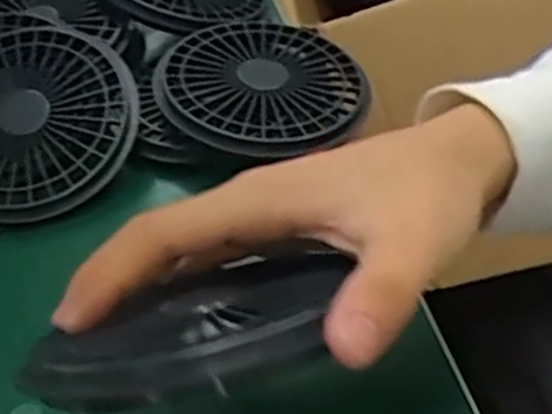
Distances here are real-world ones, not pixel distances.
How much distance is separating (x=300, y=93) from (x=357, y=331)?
0.973ft

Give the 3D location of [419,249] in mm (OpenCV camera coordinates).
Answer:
(46, 13, 268)

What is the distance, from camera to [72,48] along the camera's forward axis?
0.518 meters

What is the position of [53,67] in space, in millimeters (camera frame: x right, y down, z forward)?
(-141, -89, 526)

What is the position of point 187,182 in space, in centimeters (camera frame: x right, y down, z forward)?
(-5.4, -1.5, 50.5)

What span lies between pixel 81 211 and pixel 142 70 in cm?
13.0

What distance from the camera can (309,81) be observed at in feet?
1.730

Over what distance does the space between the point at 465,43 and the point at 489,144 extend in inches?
14.77

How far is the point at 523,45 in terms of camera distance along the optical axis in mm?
684

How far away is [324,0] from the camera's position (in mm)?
1077

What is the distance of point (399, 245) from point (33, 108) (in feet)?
0.989

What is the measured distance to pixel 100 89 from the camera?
0.508 m

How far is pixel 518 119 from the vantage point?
0.327 metres

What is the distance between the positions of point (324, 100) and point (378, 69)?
153 millimetres

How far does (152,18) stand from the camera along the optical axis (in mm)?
562

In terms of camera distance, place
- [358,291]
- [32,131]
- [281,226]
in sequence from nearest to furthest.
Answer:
[358,291]
[281,226]
[32,131]

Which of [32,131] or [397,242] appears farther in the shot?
[32,131]

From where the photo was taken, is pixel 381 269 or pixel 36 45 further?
pixel 36 45

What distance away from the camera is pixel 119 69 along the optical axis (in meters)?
0.519

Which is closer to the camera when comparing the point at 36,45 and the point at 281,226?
the point at 281,226

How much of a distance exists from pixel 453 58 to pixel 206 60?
23.7cm

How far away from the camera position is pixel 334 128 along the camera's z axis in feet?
1.636

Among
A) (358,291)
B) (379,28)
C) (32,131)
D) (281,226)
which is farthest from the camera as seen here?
(379,28)
